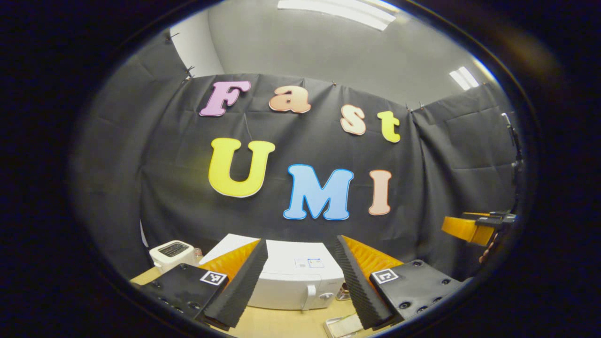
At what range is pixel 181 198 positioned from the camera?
593mm

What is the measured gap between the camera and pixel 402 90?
5.540ft

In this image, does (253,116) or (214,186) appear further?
(253,116)

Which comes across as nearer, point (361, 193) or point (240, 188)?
point (240, 188)

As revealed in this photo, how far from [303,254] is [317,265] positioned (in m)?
0.094

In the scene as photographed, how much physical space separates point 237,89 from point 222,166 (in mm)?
610

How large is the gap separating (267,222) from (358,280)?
67.7 centimetres

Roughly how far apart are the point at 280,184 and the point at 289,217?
19.4cm

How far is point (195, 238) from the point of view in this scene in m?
0.570

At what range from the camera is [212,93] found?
761 millimetres

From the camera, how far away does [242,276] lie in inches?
2.90

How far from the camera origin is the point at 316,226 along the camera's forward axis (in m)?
0.718

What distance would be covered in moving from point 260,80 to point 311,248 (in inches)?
46.27

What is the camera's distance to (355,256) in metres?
0.101

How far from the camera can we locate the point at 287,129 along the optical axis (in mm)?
793

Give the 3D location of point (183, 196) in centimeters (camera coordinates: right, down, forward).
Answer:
(-61.0, 14.7, 60.0)

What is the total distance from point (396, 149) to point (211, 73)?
2.570 m

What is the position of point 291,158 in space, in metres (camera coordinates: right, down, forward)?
(-0.048, -0.077, 0.765)

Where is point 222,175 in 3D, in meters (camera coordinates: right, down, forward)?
(-0.387, 0.021, 0.676)

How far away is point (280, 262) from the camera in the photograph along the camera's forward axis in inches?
15.90

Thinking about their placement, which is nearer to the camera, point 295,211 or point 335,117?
point 295,211
